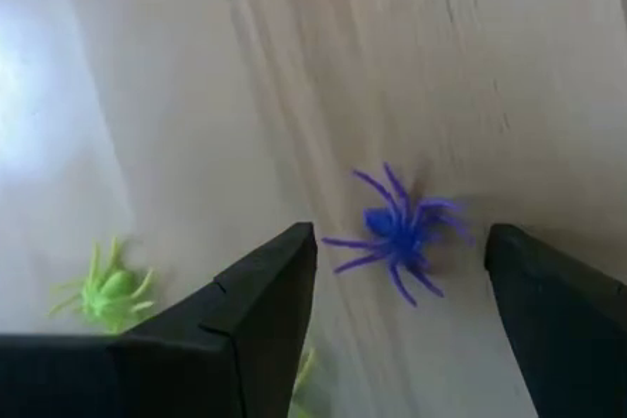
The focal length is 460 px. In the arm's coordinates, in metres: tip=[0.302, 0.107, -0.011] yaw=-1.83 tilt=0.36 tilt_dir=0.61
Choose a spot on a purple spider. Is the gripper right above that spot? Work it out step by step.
Purple spider: pixel (401, 225)
Where the gripper would land: (410, 247)
Offset right in the picture: about -0.002 m
Offset up in the picture: about 0.006 m
Picture right, in the arm's axes = (cos(yaw), sin(yaw)) = (cos(-1.83), sin(-1.83)) = (-0.256, -0.967)
Picture up, in the arm's axes = (-sin(yaw), cos(yaw)) = (0.967, -0.256)
Move = offset right * picture right + offset up * picture up = -0.002 * (-0.256, -0.967) + 0.006 * (0.967, -0.256) = (0.006, 0.000) m
Goal = tip + move = (0.302, 0.107) + (0.006, 0.000) = (0.308, 0.107) m
Length of the move = sqrt(0.006^2 + 0.000^2) = 0.006 m
Lined up (within 0.02 m)? 0.006 < 0.02, so yes
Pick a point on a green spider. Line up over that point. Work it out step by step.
Green spider: pixel (113, 309)
Where the gripper would land: (410, 247)
Offset right in the picture: about -0.086 m
Offset up in the picture: about -0.025 m
Picture right, in the arm's axes = (cos(yaw), sin(yaw)) = (cos(-1.83), sin(-1.83)) = (-0.256, -0.967)
Picture up, in the arm's axes = (-sin(yaw), cos(yaw)) = (0.967, -0.256)
Move = offset right * picture right + offset up * picture up = -0.086 * (-0.256, -0.967) + (-0.025) * (0.967, -0.256) = (-0.002, 0.090) m
Goal = tip + move = (0.302, 0.107) + (-0.002, 0.090) = (0.300, 0.197) m
Length of the move = sqrt((-0.002)^2 + 0.090^2) = 0.090 m
Lined up before the move (within 0.02 m)? 0.090 >= 0.02, so no
